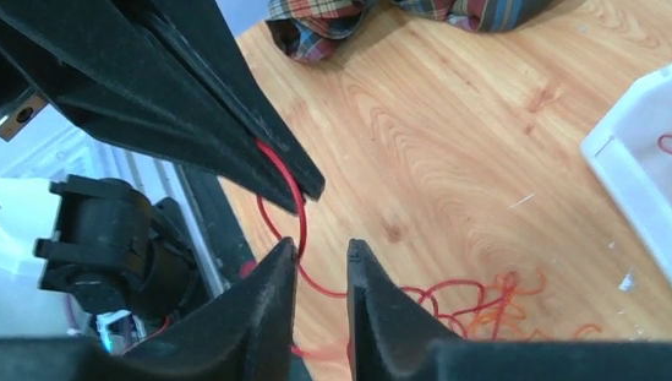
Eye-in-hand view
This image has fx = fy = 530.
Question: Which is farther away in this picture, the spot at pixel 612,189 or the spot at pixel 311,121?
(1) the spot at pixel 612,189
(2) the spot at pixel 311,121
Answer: (2) the spot at pixel 311,121

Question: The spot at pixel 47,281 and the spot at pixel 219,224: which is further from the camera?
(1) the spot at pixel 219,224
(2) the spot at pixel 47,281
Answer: (1) the spot at pixel 219,224

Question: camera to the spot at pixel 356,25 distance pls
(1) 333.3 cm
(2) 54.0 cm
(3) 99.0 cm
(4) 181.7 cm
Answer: (2) 54.0 cm

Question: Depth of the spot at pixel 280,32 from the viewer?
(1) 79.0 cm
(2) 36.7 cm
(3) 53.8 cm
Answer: (3) 53.8 cm

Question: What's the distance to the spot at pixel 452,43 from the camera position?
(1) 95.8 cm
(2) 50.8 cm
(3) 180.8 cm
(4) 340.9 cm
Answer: (2) 50.8 cm

